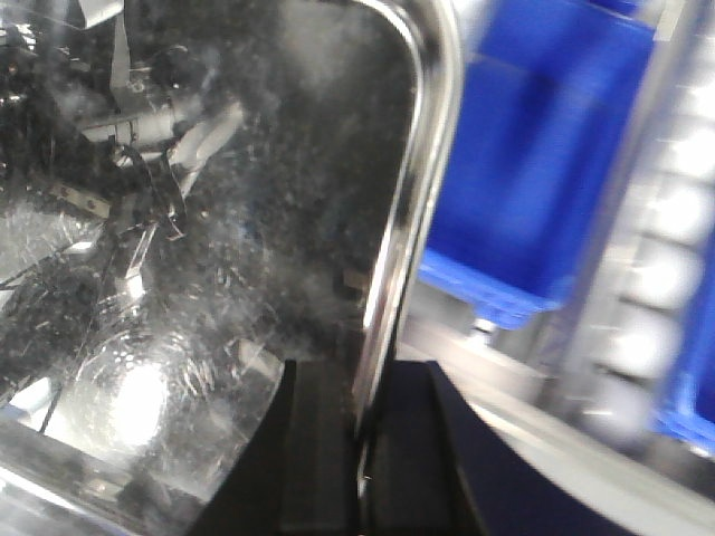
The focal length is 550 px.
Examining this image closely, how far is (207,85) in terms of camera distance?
146mm

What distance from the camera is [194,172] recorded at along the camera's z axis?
0.497 ft

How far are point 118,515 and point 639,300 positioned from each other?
27.5 centimetres

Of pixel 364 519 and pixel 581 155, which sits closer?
pixel 364 519

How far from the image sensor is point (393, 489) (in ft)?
0.257

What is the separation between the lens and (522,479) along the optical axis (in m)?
0.074

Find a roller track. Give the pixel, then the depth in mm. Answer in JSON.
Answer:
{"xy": [658, 256], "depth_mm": 327}

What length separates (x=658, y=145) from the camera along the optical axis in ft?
1.290

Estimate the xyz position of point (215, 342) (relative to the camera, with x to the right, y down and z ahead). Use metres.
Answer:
(-0.039, 0.026, 0.153)

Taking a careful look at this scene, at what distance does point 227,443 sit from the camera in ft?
0.510

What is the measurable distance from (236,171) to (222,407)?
65 millimetres

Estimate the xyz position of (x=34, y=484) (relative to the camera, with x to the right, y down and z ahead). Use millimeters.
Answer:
(-89, 66, 155)

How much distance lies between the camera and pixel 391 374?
0.111m

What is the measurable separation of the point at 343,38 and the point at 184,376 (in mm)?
100

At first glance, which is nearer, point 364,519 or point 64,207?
point 364,519

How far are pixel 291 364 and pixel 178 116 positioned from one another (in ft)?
0.259

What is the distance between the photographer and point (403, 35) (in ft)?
0.441

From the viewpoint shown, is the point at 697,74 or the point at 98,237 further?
the point at 697,74
